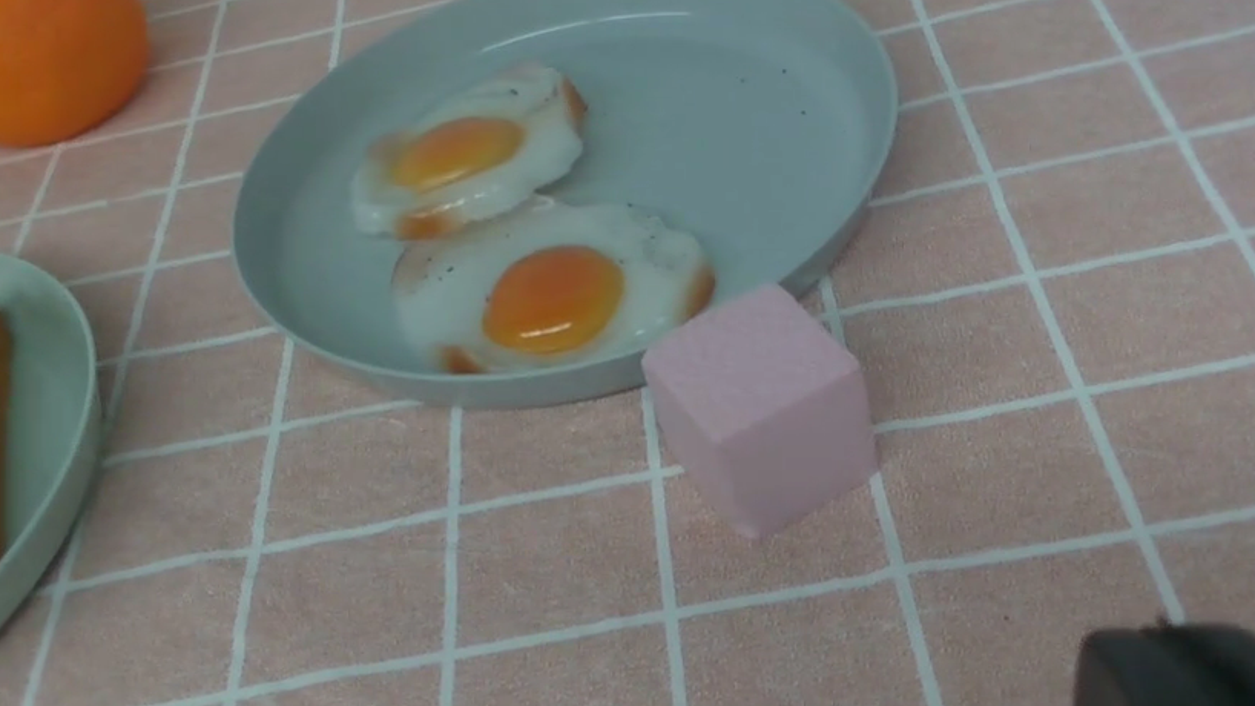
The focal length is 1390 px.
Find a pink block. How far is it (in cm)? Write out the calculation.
Pixel: (752, 376)
Edges: (708, 310), (819, 506)
Apparent span = √((819 - 708)² + (506 - 310)²) = 225 px
Physical span ≈ 4.8 cm
Distance = focal length · physical span / apparent span = 1390 · 4.8 / 225 = 29.7 cm
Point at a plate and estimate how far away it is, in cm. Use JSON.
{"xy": [726, 62], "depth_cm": 42.5}
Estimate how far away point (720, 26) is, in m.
0.433
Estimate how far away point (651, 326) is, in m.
0.342
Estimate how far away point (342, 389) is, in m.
0.362
